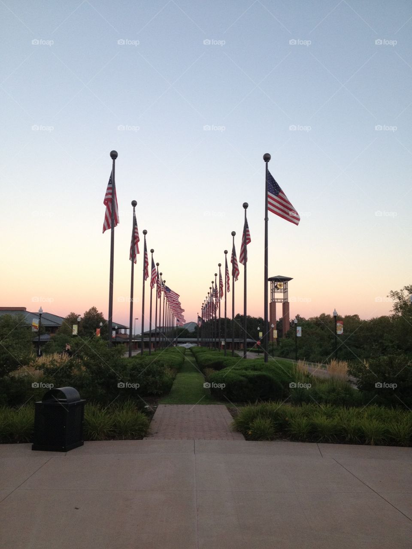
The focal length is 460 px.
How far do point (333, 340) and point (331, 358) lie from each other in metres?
7.58

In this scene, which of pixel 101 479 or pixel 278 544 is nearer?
pixel 278 544

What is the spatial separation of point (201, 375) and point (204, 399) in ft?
35.4

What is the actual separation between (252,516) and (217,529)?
1.76 ft

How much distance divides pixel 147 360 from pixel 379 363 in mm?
6834

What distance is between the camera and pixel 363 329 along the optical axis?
46.9 meters

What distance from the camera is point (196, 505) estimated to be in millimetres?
5641

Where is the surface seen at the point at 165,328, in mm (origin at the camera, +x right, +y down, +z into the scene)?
(-6783, 8913, 76750)

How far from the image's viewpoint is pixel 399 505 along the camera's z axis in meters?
5.78

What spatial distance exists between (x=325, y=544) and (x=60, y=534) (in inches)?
107

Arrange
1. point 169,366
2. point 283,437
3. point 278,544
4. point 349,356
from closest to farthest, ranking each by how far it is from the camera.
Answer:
point 278,544 < point 283,437 < point 169,366 < point 349,356

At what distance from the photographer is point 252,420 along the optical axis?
10297mm

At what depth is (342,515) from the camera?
213 inches

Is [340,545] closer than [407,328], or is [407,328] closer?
[340,545]

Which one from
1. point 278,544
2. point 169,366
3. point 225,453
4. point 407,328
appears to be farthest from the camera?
point 407,328

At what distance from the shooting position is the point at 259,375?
48.3 feet

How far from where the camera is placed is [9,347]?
1265 centimetres

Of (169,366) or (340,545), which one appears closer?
(340,545)

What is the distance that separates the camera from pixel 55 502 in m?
5.67

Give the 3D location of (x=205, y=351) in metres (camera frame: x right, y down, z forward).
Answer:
(-0.07, 8.11, 49.12)

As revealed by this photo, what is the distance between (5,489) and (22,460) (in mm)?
1501

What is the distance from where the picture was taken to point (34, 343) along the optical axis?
68.8 m

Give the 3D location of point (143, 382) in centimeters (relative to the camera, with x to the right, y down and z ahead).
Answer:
(-175, 302, 1291)
